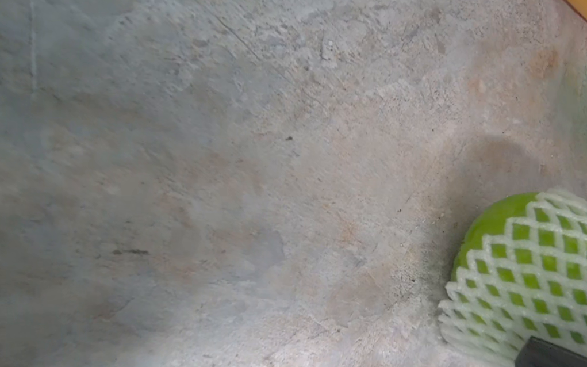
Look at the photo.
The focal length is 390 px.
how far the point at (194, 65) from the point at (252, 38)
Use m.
0.02 m
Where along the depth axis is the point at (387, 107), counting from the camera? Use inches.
6 in
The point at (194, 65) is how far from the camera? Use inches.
5 in
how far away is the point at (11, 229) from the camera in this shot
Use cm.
11 cm
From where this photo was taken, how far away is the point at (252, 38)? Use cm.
14 cm
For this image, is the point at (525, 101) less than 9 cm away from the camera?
no
